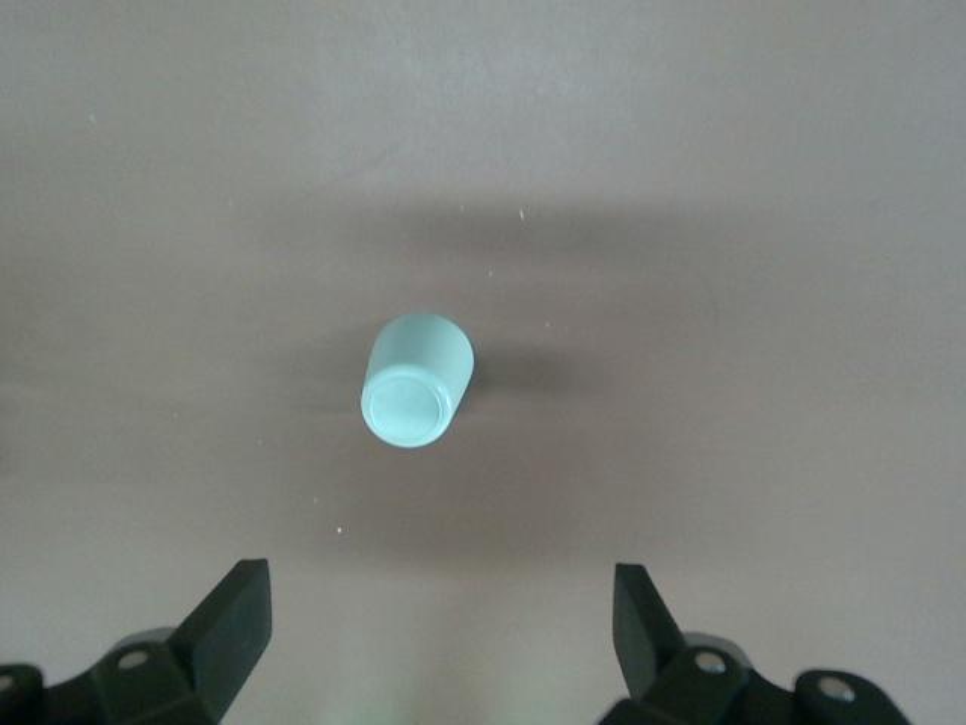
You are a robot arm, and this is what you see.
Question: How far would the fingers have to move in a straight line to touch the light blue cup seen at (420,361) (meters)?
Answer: roughly 0.208 meters

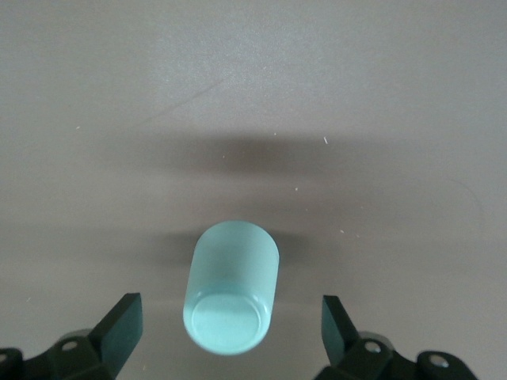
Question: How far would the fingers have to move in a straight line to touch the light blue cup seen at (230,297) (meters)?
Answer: roughly 0.021 meters

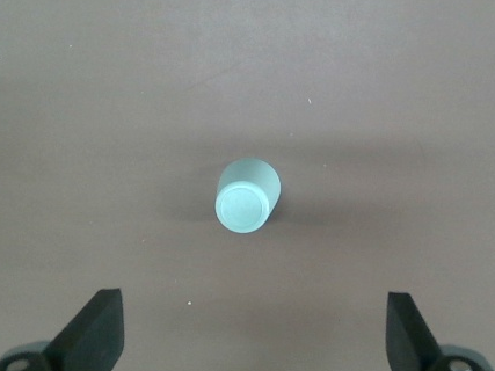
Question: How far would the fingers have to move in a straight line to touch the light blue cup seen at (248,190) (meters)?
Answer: roughly 0.302 meters

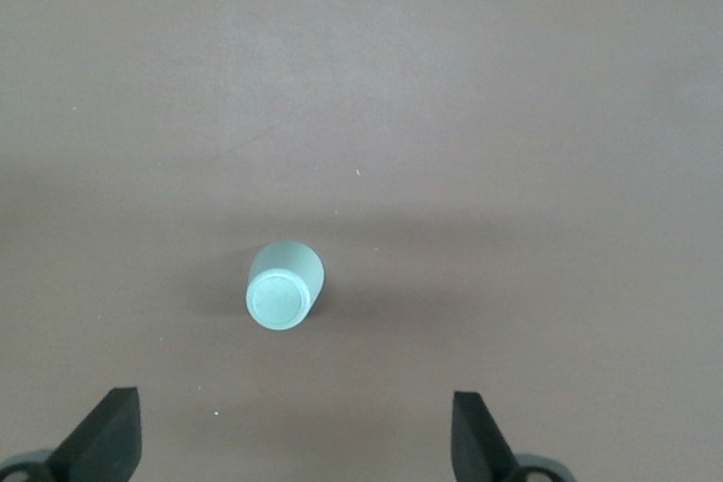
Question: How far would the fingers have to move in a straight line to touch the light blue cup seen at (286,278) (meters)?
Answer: roughly 0.300 meters

